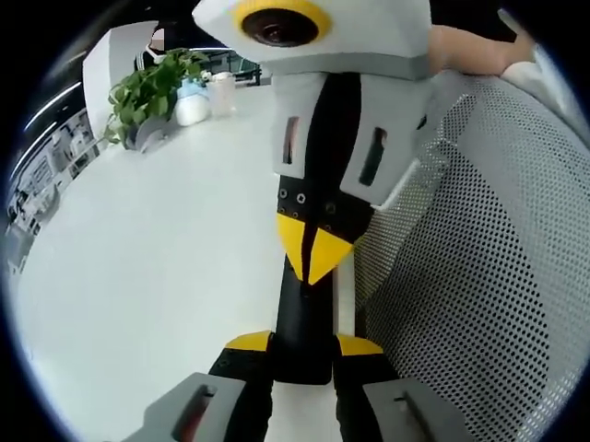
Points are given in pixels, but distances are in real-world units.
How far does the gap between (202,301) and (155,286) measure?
0.06 metres

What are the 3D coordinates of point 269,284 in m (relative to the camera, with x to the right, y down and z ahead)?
(-0.030, 0.046, 0.168)

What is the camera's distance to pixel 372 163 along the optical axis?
7.7 centimetres

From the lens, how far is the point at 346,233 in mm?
104

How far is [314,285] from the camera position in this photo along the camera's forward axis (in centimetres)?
13.7

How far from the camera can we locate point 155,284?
0.15 meters

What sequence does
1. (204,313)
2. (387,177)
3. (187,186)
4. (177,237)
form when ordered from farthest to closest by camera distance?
(187,186) > (177,237) > (204,313) > (387,177)

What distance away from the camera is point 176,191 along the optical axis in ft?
0.81

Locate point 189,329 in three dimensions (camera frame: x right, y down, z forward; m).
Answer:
(-0.097, 0.083, 0.130)

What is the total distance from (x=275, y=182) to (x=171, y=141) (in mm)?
371

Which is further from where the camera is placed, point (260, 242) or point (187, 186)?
point (187, 186)

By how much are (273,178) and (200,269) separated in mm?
158

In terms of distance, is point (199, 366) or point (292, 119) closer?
point (292, 119)

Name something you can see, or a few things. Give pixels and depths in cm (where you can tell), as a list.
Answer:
- black remote [302, 322]: 11.4 cm
- mesh chair [479, 276]
- plant [147, 93]

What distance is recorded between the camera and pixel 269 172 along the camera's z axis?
0.27 m

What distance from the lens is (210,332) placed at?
0.432ft

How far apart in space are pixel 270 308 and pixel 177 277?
99mm

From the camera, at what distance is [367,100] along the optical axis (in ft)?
0.20
